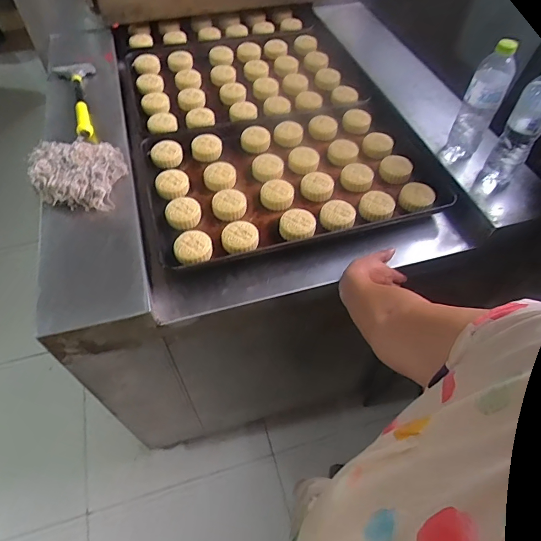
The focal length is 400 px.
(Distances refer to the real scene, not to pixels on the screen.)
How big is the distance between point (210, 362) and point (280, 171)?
447 millimetres

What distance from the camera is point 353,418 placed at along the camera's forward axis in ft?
4.709

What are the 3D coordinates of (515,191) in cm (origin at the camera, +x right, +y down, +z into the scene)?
(50.9, -16.4, 82.8)

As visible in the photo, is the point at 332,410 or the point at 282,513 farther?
the point at 332,410

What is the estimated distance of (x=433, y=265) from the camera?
32.45 inches

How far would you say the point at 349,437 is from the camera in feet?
4.578

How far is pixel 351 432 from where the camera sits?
4.594 ft

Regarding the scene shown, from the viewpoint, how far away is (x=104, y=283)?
660 millimetres

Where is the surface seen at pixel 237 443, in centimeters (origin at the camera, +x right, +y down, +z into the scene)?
(-11.4, 58.9, 135.7)

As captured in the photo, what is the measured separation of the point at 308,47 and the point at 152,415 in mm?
1101

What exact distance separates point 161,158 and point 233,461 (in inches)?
39.53

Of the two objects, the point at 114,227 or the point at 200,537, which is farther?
the point at 200,537

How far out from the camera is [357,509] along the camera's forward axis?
315 mm

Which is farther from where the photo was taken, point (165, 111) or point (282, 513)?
point (282, 513)

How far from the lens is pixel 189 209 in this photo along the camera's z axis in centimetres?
77.4

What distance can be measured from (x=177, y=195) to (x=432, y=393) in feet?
2.081

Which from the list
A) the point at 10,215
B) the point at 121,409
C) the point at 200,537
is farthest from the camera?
the point at 10,215

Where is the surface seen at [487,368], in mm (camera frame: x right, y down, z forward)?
(159, 72, 293)

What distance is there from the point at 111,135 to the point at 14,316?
145.4cm

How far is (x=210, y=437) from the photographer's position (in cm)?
131.0

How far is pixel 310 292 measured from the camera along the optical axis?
0.757 meters

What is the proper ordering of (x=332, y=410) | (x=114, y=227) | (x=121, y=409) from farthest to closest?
(x=332, y=410) → (x=121, y=409) → (x=114, y=227)

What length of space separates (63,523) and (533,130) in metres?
1.613
